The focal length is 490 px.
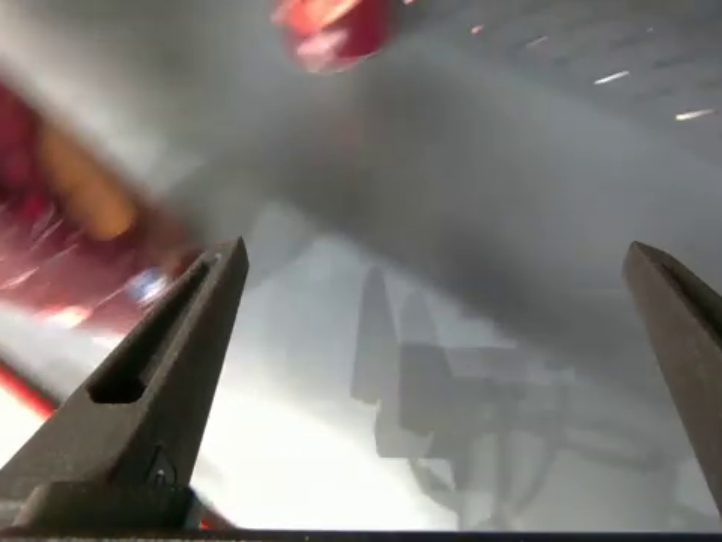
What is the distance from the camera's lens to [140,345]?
0.293 ft

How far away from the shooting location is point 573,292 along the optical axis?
257mm

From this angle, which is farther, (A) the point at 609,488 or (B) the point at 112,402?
(A) the point at 609,488

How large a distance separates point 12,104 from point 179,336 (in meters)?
0.118

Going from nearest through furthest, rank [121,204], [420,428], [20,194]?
[20,194] → [121,204] → [420,428]

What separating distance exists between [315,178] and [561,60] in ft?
0.539

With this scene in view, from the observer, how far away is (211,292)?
103 millimetres

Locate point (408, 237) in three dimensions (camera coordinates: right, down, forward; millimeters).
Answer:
(28, -19, 280)

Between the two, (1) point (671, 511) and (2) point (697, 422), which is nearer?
(2) point (697, 422)

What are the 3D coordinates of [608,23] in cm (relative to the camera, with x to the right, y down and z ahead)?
(14.4, -14.4, 27.0)

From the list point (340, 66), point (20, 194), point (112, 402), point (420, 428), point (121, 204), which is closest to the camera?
point (112, 402)

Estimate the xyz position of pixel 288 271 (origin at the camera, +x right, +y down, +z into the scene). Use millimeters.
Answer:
(-40, 1, 279)

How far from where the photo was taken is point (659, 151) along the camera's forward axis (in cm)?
27.6

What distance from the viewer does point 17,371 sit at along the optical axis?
0.268 meters

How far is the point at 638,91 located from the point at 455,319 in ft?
0.546

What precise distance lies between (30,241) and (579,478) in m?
0.242

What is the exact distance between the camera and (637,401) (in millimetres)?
232

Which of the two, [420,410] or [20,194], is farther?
[420,410]

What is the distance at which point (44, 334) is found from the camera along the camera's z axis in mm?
279

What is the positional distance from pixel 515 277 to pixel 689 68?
14.6 cm

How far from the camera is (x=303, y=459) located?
23.9cm

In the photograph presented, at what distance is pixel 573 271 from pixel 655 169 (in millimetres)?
88

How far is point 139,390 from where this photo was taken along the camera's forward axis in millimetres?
86
